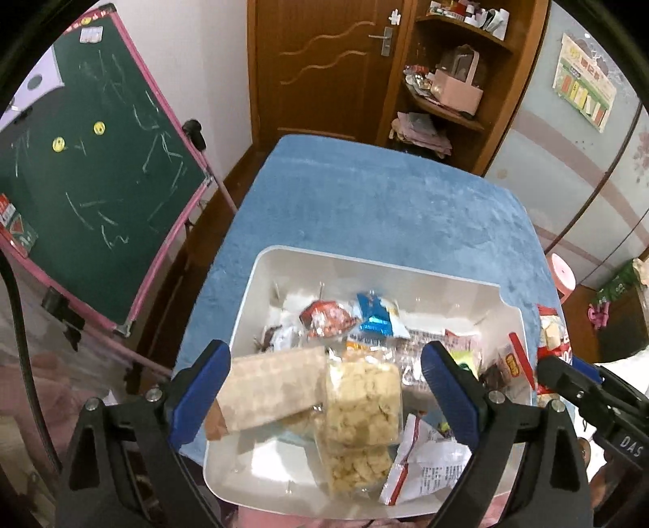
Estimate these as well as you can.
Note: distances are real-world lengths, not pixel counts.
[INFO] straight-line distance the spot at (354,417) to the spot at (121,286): 51 cm
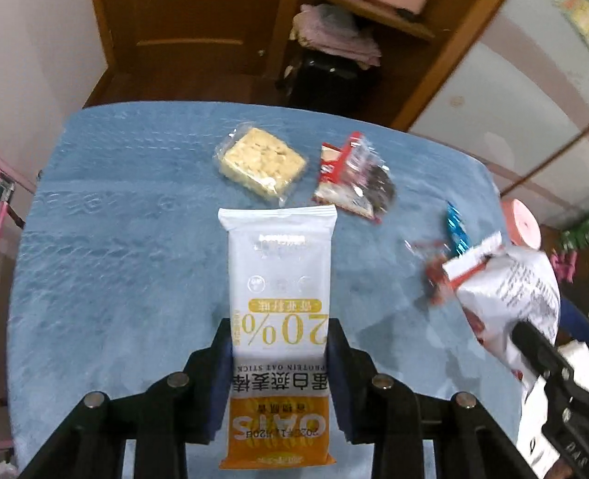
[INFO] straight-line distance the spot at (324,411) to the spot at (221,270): 18 cm
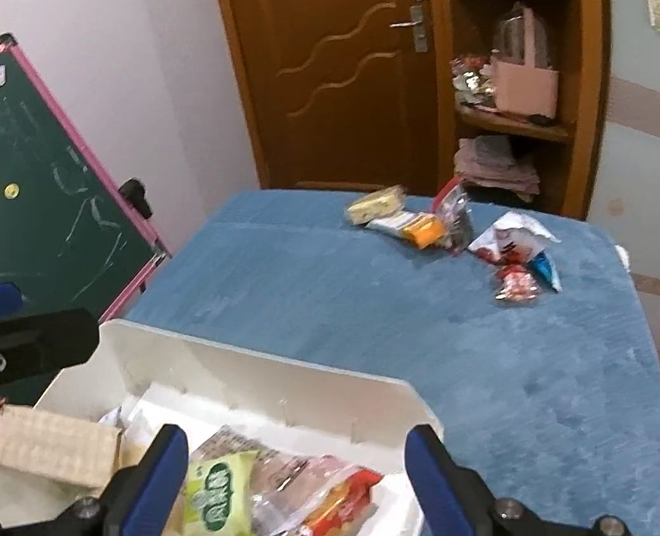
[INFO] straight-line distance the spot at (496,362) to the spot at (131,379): 37 cm
